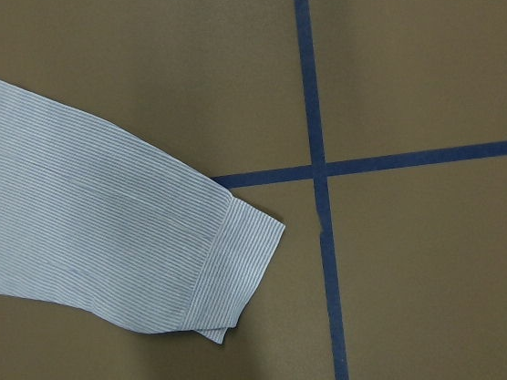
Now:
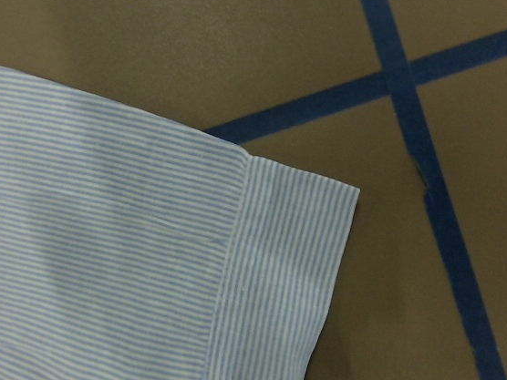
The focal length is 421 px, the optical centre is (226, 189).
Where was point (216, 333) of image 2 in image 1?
[198, 285]
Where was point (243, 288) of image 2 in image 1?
[216, 265]
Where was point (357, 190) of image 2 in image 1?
[284, 226]
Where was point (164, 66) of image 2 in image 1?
[196, 139]
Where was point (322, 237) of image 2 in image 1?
[263, 246]
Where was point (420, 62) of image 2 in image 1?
[332, 164]
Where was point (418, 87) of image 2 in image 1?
[328, 177]
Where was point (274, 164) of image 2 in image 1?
[244, 204]
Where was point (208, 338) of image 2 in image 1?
[193, 287]
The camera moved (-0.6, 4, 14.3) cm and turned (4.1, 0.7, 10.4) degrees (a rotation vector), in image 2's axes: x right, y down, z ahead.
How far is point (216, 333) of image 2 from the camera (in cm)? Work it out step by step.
Same point in image 1: (198, 285)
Lens distortion: small
Without the rotation = (198, 285) rotated by (-4.1, -0.7, -10.4) degrees = (213, 321)
Parallax in y = 321 - 333 = -12 px
Pixels from centre = 321 - 189 = 132 px
Depth = (focal length · move down - pixels from centre · move ahead) / parallax = (421 · 4 - 132 · 14.3) / (-12) = (1684 - 1887.6) / (-12) = -203.6 / (-12) = 17.0 cm
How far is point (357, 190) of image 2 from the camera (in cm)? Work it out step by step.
Same point in image 1: (284, 226)
Lens distortion: small
Without the rotation = (284, 226) rotated by (-4.1, -0.7, -10.4) degrees = (288, 246)
Parallax in x = 288 - 357 = -69 px
Pixels from centre = 288 - 226 = 62 px
Depth = (focal length · move right - pixels from centre · move ahead) / parallax = (421 · (-0.6) - 62 · 14.3) / (-69) = (-252.6 - 886.6) / (-69) = -1139.2 / (-69) = 16.5 cm
